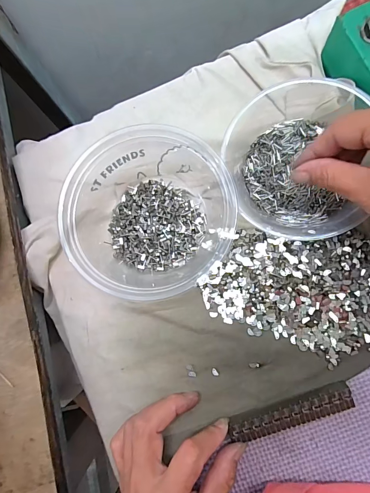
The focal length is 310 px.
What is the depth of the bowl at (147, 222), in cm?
26.9
